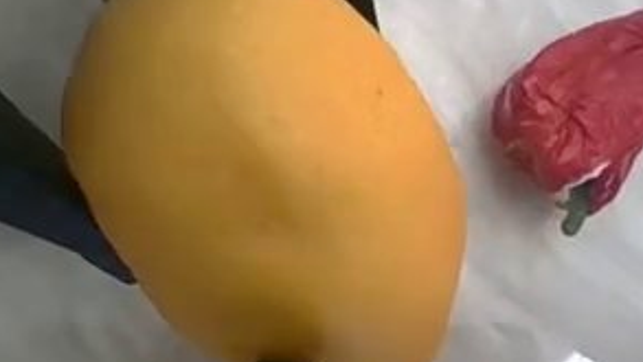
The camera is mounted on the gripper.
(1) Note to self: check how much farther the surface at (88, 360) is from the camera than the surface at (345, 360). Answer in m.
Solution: Approximately 0.034 metres.
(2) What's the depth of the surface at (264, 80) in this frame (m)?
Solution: Approximately 0.092 metres.
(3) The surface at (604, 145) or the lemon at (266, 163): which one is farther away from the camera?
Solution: The surface at (604, 145).
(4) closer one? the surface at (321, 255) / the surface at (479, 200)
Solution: The surface at (321, 255).
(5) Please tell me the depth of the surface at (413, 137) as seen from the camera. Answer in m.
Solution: Approximately 0.102 metres.
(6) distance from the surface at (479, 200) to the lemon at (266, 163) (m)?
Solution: Approximately 0.070 metres.
